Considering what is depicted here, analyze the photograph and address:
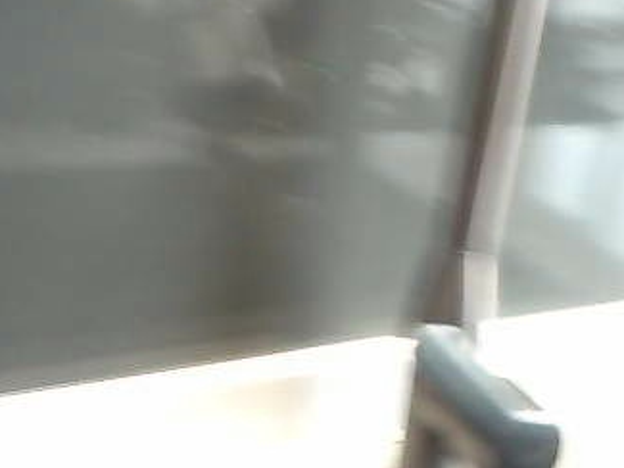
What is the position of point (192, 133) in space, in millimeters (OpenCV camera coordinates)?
(-58, -49, 422)

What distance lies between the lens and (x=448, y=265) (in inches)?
16.29

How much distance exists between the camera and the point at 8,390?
431 mm

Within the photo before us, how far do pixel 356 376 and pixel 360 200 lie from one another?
0.098 meters

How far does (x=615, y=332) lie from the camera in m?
0.564

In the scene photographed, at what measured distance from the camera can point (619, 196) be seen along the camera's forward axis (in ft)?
1.815

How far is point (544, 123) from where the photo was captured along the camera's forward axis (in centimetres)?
50.7

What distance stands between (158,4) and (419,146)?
166mm

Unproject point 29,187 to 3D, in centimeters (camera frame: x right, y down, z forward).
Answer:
(-13.0, -2.2, 39.9)

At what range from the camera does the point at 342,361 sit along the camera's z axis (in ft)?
1.603

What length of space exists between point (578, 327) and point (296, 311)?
0.625ft

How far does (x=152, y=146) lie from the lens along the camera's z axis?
41.7 centimetres

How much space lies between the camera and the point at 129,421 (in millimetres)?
443

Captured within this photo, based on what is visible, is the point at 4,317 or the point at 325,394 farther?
the point at 325,394

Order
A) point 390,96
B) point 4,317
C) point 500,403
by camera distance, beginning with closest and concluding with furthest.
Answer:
1. point 500,403
2. point 4,317
3. point 390,96

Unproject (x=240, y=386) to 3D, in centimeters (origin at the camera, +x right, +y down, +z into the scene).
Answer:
(-3.7, 8.0, 46.0)

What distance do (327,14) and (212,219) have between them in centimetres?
11.9

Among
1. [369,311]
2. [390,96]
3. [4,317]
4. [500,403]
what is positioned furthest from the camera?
[369,311]

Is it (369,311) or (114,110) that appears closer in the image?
(114,110)

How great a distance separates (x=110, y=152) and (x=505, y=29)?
0.191 meters

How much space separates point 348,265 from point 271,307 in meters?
0.049

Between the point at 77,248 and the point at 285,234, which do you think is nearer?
the point at 77,248

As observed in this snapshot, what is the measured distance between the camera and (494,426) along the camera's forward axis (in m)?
0.376
